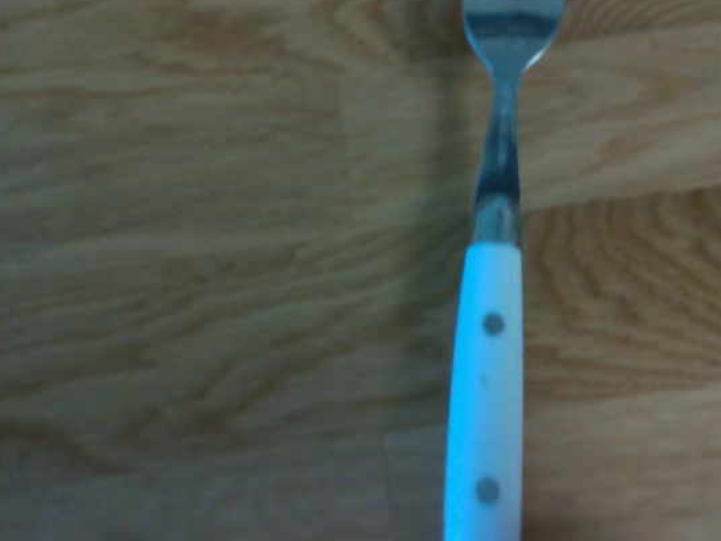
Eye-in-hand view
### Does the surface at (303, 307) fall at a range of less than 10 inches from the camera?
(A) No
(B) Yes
B

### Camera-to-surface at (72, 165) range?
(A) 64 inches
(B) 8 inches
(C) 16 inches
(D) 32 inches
B

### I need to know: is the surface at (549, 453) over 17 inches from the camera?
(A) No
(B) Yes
A

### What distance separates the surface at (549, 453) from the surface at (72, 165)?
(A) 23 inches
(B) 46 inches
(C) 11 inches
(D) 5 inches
D

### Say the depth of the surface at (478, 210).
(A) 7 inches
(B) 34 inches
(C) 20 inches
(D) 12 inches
A

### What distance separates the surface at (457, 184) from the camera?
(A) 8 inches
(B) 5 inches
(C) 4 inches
A

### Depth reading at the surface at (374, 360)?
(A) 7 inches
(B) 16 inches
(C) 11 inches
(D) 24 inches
A

